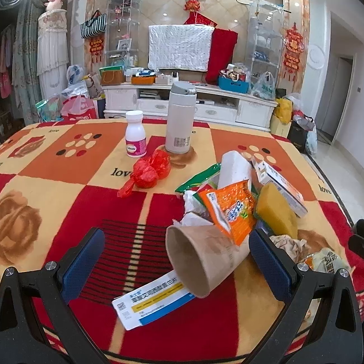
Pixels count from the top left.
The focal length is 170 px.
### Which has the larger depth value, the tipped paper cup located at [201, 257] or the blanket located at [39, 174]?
the blanket

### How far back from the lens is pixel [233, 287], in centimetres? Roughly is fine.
19 cm

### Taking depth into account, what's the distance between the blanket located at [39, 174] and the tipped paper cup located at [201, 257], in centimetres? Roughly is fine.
41 cm

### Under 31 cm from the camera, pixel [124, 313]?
yes

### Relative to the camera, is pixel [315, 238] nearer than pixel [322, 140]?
yes

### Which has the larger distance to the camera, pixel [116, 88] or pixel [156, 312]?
pixel [116, 88]

